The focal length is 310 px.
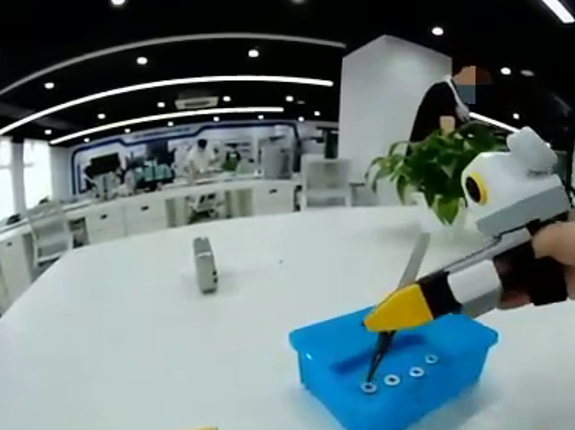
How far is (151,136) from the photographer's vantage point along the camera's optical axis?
4944 millimetres

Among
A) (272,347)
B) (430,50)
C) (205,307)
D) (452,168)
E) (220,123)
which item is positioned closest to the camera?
(272,347)

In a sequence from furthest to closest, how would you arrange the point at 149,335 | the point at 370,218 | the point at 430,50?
1. the point at 430,50
2. the point at 370,218
3. the point at 149,335

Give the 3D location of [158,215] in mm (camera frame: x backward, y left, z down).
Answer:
(-2440, 1081, -43)

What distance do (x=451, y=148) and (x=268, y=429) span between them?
699 mm

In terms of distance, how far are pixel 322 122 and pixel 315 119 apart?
139mm

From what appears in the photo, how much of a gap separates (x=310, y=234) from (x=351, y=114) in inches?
115.71

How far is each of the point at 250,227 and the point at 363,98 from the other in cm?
273.9

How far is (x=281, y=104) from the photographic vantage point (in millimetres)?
5148

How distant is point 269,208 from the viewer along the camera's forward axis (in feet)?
9.115

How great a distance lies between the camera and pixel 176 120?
5.010 m

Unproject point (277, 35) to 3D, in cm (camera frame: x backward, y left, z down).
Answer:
(-331.3, 25.1, -218.7)

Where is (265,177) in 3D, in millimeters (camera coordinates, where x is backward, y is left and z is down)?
(-3444, 252, -419)

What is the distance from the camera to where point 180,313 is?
42.2 cm

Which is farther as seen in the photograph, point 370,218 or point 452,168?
point 370,218

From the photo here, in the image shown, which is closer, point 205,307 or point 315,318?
point 315,318

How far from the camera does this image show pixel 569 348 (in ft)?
0.775

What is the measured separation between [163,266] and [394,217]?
79.0cm

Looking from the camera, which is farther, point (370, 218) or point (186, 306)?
point (370, 218)

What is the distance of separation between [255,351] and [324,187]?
8.858 feet

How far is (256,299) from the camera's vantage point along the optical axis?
457 mm

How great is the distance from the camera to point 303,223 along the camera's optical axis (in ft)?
3.225

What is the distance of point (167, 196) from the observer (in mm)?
2575
